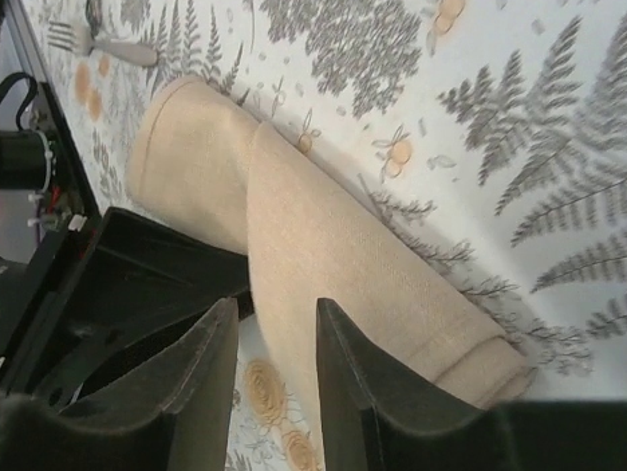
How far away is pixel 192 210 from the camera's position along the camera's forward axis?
29.8 centimetres

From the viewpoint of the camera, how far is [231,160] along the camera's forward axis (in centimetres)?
27.1

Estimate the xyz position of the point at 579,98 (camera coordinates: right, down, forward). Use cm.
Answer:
(8.6, -4.4, 17.6)

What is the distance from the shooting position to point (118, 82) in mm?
430

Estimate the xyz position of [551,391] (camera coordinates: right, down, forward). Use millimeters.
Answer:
(83, 54, 187)

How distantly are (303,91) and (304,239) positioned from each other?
3.45 inches

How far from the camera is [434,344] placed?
0.615 ft

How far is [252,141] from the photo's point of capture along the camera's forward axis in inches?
10.26

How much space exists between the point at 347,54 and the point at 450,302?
125 millimetres

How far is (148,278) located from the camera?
0.826 feet

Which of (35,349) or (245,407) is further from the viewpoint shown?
(245,407)

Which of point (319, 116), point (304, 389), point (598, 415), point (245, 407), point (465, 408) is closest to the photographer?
point (598, 415)

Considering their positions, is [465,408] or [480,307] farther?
[480,307]

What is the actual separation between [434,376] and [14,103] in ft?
2.25

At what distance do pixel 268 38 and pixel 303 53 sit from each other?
1.21 inches

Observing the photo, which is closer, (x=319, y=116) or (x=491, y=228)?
(x=491, y=228)

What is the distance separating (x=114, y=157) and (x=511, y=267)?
1.172ft

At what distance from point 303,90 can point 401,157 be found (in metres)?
0.07

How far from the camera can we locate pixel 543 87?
18.4 cm

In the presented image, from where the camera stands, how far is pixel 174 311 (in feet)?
0.80

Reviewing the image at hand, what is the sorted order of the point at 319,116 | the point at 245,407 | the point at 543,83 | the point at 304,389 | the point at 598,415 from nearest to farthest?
the point at 598,415 < the point at 543,83 < the point at 304,389 < the point at 319,116 < the point at 245,407

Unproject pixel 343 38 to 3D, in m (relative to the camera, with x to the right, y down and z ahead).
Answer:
(0.014, -0.092, 0.249)

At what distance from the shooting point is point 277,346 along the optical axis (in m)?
0.23
